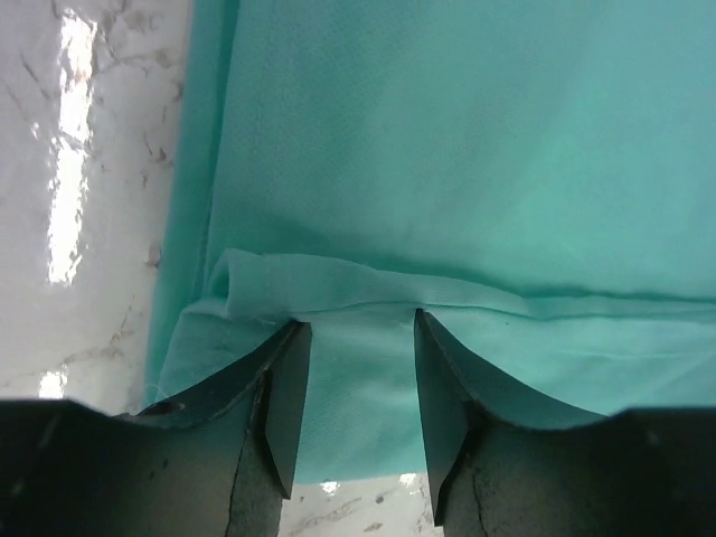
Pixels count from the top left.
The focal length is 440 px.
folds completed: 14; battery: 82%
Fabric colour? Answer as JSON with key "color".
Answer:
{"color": "teal"}
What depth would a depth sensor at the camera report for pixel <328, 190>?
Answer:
Roughly 13.2 cm
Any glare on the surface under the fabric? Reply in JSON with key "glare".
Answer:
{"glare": true}
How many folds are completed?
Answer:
14 folds
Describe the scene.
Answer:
A teal cloth lies on a shiny white surface with grey marbling, with a raised fold running across it. Two dark gripper fingers reach in from the bottom of the view, with their tips near the fold.
